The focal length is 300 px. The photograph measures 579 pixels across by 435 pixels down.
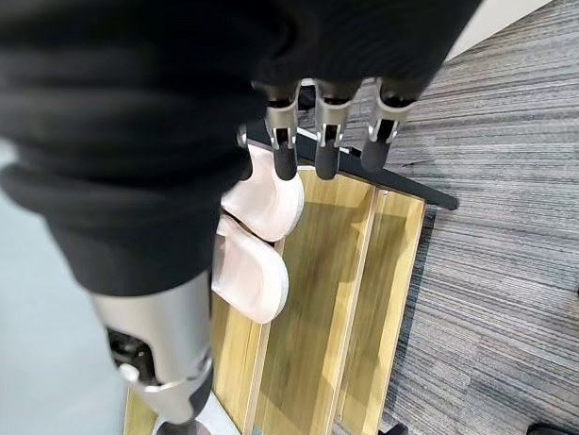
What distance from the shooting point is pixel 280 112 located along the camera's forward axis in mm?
130

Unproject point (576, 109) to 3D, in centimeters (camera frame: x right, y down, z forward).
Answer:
(48.4, -18.0, 53.0)

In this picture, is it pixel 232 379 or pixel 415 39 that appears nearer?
pixel 415 39

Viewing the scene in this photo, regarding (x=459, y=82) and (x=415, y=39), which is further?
(x=459, y=82)

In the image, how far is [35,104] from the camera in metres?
0.037

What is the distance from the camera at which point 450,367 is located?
0.613 metres

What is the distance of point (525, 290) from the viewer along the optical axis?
54.8 centimetres

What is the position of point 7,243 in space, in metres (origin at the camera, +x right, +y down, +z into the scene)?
(-0.337, 0.031, 0.330)

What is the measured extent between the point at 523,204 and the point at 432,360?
1.179ft

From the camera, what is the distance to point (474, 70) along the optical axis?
64.8cm

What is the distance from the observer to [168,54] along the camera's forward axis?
0.041 metres

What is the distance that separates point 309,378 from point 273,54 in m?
0.543

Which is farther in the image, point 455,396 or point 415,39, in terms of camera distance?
point 455,396

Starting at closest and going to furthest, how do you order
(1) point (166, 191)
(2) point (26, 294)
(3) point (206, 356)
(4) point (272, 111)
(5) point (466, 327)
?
(1) point (166, 191) < (3) point (206, 356) < (4) point (272, 111) < (2) point (26, 294) < (5) point (466, 327)

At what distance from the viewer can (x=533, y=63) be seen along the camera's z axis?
0.579 m

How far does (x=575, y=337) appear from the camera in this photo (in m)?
0.492

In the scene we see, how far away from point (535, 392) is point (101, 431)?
0.739 meters

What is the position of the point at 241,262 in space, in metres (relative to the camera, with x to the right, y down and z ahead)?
(-0.059, 0.055, 0.357)

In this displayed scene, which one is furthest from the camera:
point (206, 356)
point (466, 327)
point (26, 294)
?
point (466, 327)

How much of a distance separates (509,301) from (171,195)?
687mm

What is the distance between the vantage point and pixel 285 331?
535 millimetres

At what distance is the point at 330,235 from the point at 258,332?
211 mm

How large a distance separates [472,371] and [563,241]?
288 millimetres
